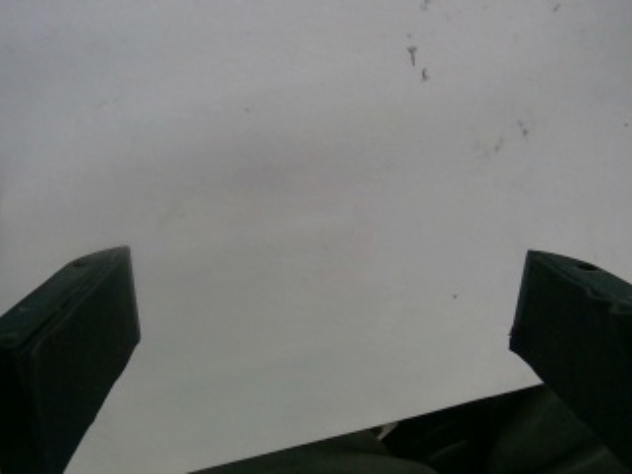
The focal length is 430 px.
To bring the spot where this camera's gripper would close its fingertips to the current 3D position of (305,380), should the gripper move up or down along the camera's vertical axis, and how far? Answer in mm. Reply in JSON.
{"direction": "down", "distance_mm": 58}

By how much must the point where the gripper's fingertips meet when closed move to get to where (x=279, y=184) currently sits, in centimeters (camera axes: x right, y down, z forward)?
(-1.6, -3.0, 6.9)

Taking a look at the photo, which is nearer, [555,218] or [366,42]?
[366,42]

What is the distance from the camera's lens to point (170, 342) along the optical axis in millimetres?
184

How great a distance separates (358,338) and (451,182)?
8.2 cm

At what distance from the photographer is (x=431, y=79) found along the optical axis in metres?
0.19

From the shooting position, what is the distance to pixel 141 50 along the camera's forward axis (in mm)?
166

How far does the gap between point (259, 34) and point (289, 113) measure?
34 mm

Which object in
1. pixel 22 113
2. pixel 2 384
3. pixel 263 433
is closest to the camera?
pixel 2 384

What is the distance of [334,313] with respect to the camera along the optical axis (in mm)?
195

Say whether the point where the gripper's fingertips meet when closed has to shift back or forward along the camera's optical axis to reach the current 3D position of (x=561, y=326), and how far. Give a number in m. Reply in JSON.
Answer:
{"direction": "back", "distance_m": 0.032}

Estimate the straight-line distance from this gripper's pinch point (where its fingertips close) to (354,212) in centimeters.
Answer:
8.0

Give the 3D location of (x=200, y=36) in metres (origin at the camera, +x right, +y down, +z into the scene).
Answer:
(-0.047, -0.081, 0.169)

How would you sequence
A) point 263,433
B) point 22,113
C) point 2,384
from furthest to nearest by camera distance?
point 263,433, point 22,113, point 2,384

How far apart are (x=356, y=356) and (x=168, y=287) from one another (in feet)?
0.30

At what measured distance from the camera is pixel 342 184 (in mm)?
187

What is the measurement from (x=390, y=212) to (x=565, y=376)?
118 millimetres

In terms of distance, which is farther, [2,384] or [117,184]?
[117,184]

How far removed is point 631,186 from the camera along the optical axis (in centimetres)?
21.1

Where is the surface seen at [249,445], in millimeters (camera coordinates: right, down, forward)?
(-31, 97, 197)

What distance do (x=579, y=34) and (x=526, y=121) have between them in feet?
0.14

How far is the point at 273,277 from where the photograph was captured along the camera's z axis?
188 mm

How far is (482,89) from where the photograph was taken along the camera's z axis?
0.631 feet

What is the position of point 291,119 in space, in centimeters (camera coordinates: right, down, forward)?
(-1.1, -4.9, 18.0)

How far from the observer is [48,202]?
0.17 metres

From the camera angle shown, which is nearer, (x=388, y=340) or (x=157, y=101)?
(x=157, y=101)
